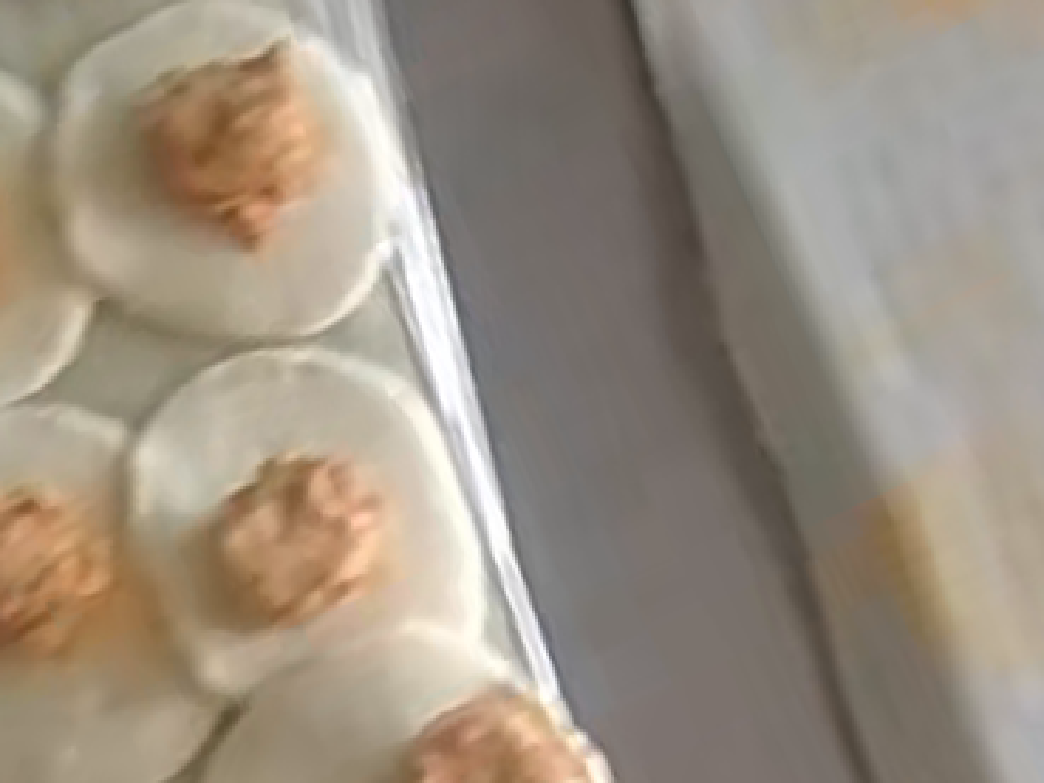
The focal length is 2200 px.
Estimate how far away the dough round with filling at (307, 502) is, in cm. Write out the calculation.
Opposite edges: (134, 552), (455, 470)
Physical size ≈ 8.4 cm
Size in the image = √((455 − 134)² + (552 − 470)²) = 331 px
Distance = focal length × physical size ÷ size in the image = 2200 × 8.4 ÷ 331 = 55.8 cm
